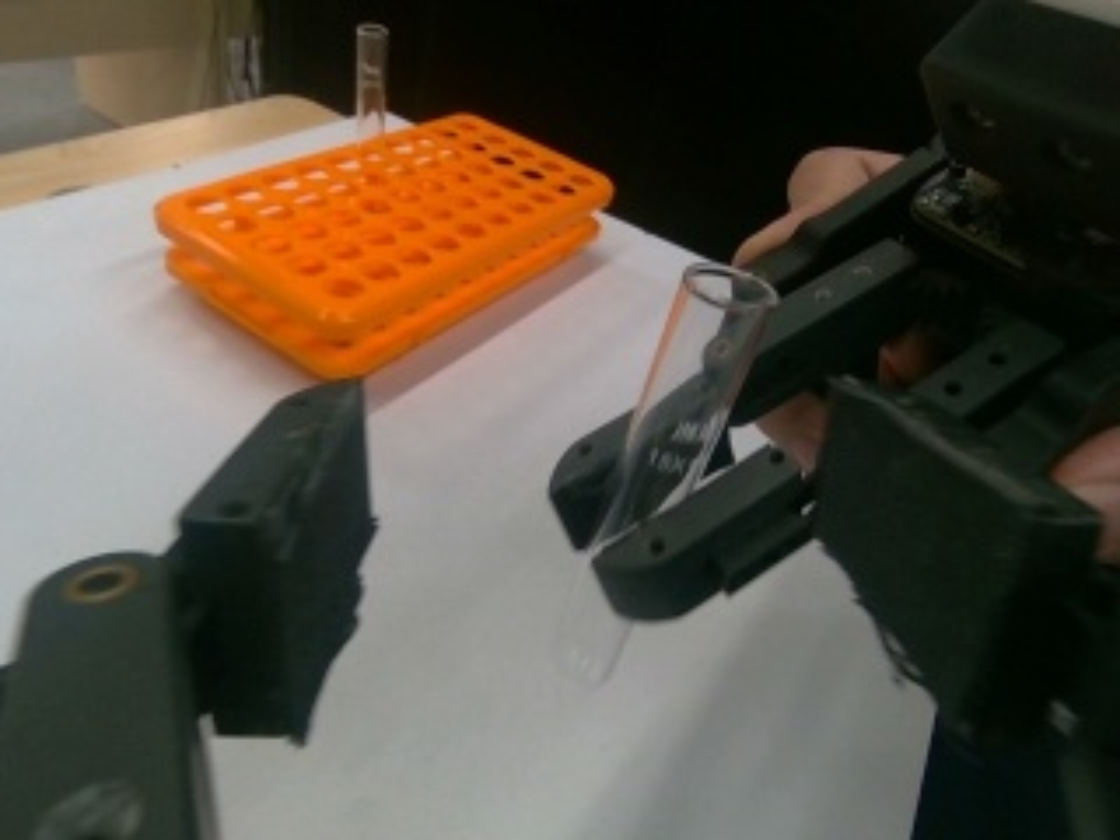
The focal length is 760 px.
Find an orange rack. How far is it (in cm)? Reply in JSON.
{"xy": [351, 246], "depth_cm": 35.5}
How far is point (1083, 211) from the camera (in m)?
0.127
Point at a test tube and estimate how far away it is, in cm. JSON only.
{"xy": [726, 299], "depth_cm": 11.5}
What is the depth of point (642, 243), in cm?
51.8
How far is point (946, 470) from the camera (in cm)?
7.8
